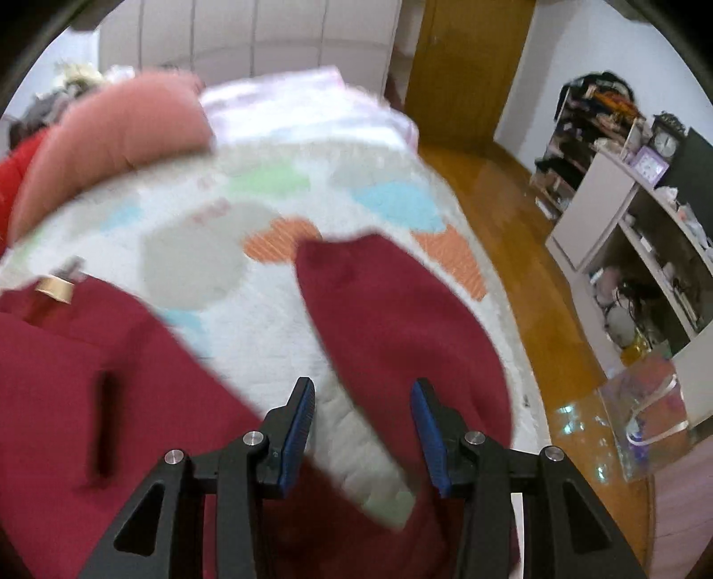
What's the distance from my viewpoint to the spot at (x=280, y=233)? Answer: 20.5 cm
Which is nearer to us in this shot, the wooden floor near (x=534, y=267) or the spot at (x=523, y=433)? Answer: the spot at (x=523, y=433)
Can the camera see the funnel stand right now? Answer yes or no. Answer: no
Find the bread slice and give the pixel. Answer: not in the image
